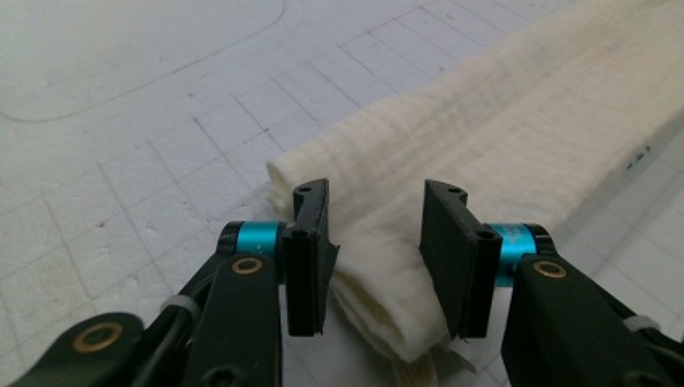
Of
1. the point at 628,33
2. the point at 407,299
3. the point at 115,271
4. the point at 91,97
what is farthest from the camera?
the point at 628,33

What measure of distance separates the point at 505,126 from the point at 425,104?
39 mm

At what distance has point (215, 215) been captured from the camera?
122 mm

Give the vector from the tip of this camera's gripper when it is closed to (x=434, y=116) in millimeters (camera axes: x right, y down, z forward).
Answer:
(26, -37, 19)

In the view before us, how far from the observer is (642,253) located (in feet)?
0.399

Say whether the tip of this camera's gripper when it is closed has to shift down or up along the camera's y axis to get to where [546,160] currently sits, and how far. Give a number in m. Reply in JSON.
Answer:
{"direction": "up", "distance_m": 0.020}

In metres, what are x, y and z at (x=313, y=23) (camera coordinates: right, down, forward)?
(-0.015, -0.089, 0.183)

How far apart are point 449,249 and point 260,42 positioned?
0.468 feet

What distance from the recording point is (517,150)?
0.438ft

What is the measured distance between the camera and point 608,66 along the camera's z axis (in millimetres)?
172

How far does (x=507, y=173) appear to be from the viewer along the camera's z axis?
0.123m

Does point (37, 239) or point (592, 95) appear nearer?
point (37, 239)

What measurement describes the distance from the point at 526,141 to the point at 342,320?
0.102 meters

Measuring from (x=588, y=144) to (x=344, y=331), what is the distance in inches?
4.59

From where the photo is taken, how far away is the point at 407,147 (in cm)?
12.4

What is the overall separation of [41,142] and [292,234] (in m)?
0.128

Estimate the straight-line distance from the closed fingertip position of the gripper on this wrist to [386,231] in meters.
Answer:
0.010

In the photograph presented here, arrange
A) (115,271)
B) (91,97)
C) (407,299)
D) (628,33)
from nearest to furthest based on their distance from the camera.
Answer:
(407,299)
(115,271)
(91,97)
(628,33)

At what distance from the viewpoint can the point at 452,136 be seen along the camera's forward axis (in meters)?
0.135

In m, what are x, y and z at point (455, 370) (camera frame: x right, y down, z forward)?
(0.032, 0.049, 0.097)

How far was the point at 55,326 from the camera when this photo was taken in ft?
0.331

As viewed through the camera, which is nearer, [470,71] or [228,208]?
[228,208]

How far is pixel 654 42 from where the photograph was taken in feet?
0.602

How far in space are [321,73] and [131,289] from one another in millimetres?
116

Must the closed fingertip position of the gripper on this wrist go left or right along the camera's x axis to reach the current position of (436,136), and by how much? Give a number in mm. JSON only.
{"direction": "right", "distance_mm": 26}

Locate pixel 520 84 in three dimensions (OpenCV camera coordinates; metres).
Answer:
(0.082, -0.050, 0.160)

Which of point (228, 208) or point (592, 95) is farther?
point (592, 95)
